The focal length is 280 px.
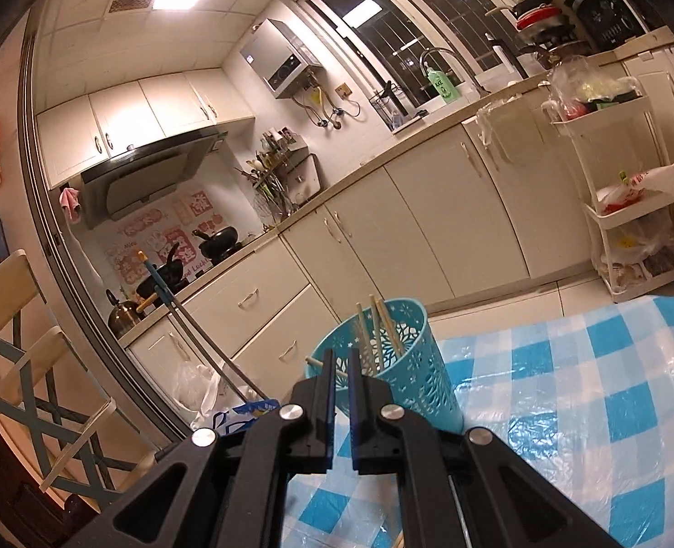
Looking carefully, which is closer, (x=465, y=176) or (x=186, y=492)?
(x=186, y=492)

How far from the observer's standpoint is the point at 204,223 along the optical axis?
73.61 inches

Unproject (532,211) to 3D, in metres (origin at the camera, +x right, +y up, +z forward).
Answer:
(0.730, 0.248, 0.851)

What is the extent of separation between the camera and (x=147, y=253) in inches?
59.82

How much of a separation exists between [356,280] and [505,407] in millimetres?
1284

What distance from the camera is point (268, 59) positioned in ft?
4.682

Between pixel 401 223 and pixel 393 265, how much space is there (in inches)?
9.21

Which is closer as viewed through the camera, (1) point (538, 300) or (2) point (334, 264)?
(1) point (538, 300)

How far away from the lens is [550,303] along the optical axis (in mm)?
879

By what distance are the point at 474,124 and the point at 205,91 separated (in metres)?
1.904

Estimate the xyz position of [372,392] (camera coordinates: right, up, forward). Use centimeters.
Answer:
(1.2, -4.1, 9.2)

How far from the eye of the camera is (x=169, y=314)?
104.2cm

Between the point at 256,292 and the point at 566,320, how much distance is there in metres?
1.361

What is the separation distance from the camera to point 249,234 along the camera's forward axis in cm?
211.9

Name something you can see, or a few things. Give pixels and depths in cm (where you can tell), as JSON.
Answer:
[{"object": "white shelf cart", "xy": [622, 222]}, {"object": "holder", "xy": [422, 383], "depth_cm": 22.2}, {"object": "chopstick", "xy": [315, 361]}, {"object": "folding chair", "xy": [25, 349]}]

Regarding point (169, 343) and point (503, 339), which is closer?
point (503, 339)

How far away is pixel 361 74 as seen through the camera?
141.7 centimetres

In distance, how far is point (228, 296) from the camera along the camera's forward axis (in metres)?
1.306
